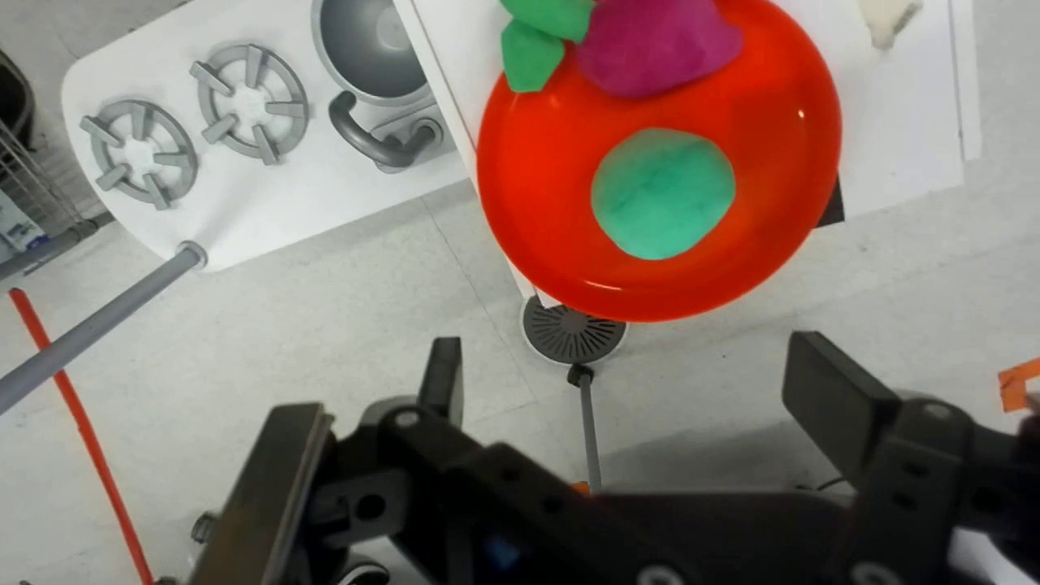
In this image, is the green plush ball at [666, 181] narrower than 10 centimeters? Yes
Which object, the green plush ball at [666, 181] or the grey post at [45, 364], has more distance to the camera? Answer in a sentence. I'd go with the grey post.
